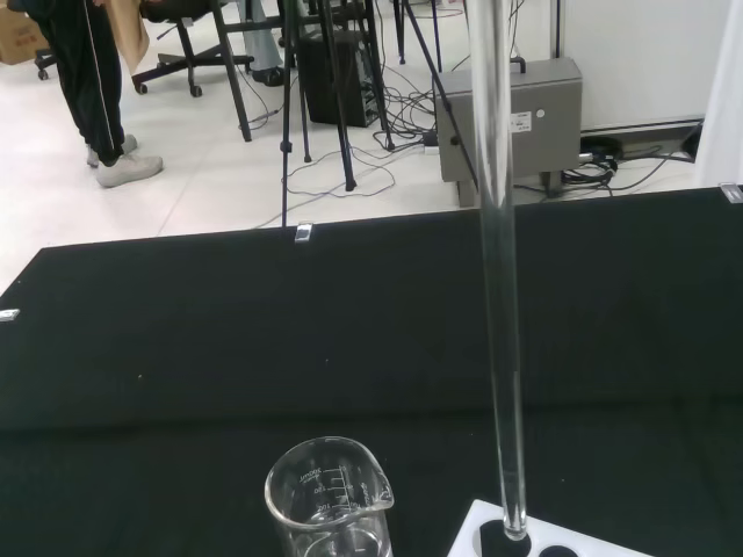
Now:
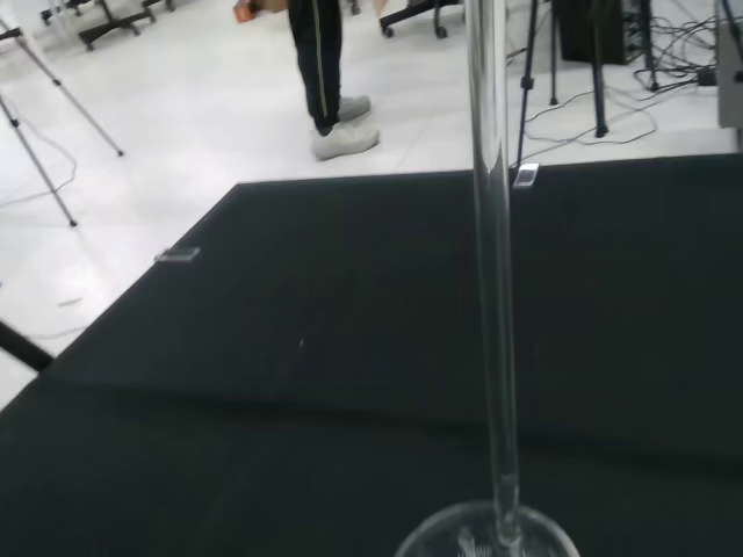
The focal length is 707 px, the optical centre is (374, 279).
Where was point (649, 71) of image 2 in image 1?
[385, 133]
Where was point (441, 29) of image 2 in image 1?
[196, 88]
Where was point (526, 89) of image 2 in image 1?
[286, 152]
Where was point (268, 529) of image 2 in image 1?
[142, 511]
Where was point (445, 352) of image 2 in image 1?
[259, 369]
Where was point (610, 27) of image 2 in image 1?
[350, 95]
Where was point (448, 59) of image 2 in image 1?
[208, 117]
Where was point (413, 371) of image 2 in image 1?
[237, 386]
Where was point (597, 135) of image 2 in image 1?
[347, 189]
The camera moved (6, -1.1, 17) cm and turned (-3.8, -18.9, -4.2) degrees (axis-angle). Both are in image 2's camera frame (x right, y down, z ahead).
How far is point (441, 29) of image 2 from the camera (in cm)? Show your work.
In image 1: (196, 88)
Lens distortion: small
Without the rotation = (196, 88) rotated by (3.8, 18.9, 4.2) degrees = (448, 38)
Shift in y = 38 - 29 = 9 px, too small to triangulate
Depth by eye ≈ 369.5 cm
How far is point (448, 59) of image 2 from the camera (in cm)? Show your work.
In image 1: (208, 117)
Lens distortion: small
Without the rotation = (208, 117) rotated by (3.8, 18.9, 4.2) degrees = (457, 67)
Shift in x = 457 - 448 = 9 px, too small to triangulate
Depth by eye ≈ 337.6 cm
